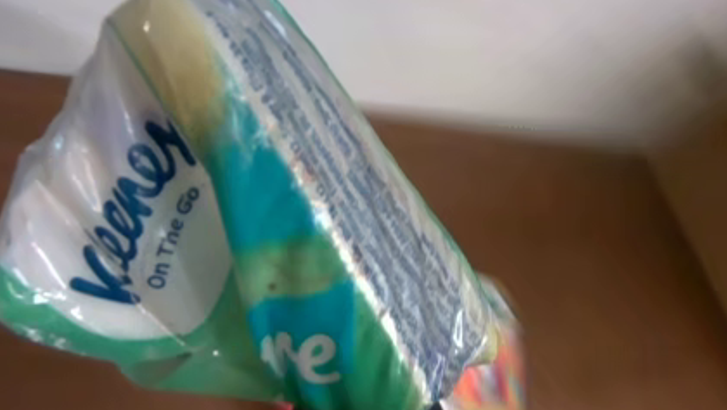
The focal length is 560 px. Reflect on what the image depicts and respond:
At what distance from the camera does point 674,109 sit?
101.3cm

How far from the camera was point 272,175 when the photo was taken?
0.078 m

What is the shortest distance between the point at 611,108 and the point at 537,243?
12.29 inches

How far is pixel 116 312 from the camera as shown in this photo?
8.3 cm

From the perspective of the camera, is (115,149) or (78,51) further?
(78,51)

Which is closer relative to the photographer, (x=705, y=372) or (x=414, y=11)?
(x=414, y=11)

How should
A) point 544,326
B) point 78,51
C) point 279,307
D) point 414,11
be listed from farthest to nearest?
1. point 544,326
2. point 414,11
3. point 78,51
4. point 279,307

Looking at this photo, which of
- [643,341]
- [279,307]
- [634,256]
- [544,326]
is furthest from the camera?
[634,256]

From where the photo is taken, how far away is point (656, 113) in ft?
3.323

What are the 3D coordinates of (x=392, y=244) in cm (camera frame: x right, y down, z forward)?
(0.4, 0.6, 8.5)

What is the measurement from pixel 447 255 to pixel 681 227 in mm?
1125

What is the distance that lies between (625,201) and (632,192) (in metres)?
0.038

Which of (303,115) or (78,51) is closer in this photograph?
(303,115)

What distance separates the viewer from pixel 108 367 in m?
0.463

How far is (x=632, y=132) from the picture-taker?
42.04 inches

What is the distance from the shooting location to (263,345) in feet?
0.254

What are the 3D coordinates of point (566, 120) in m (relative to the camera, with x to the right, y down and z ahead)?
(0.346, -0.144, 0.952)

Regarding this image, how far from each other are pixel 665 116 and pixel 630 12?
1.309 feet

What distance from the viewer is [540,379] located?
689mm

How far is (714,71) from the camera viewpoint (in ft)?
3.008

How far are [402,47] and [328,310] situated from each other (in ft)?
2.065

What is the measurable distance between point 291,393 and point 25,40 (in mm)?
570

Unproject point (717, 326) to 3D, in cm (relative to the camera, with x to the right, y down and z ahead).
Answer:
(61.0, 20.9, 94.7)
